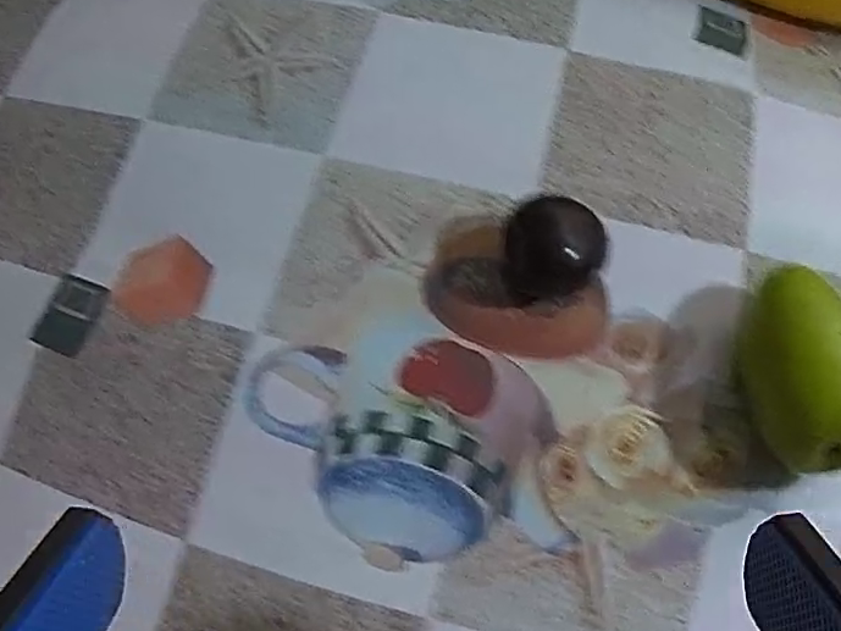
To reach the green fruit at pixel column 804, row 363, does the dark round fruit at pixel column 553, row 236 need to go left or right, judging by the image?
right
Which way does the green fruit at pixel column 804, row 363 have to go in the picture to reach the dark round fruit at pixel column 553, row 236? Up or down?
up
If the gripper fingers can only open to 1 centimeter, is the dark round fruit at pixel column 553, row 236 narrow enough to fit between them?
no
